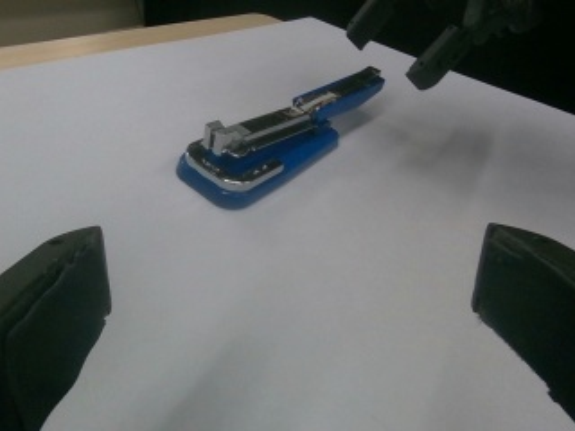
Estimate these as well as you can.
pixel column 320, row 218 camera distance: 9.8 inches
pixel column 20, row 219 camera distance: 7.6 inches
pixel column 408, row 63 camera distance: 20.6 inches
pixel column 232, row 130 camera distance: 9.1 inches
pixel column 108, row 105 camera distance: 11.6 inches
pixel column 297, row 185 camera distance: 10.5 inches
